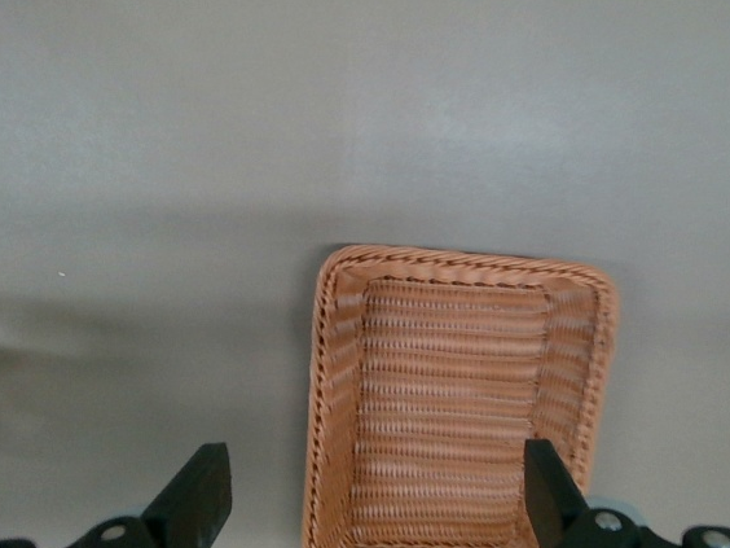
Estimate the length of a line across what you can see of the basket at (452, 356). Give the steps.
Actual size: about 24.2 cm
Edge pixels: (310, 409), (595, 425)
Size in the image = sqrt((595 - 310)^2 + (425 - 409)^2) = 285 px
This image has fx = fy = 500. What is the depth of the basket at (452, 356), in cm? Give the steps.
Depth = focal length * actual size / size in the image = 500 * 24.2 / 285 = 42.5 cm
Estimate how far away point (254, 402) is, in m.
0.48
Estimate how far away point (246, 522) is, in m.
0.50
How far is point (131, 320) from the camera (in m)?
0.46
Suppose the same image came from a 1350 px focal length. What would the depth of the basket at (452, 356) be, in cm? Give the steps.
Depth = focal length * actual size / size in the image = 1350 * 24.2 / 285 = 114.6 cm
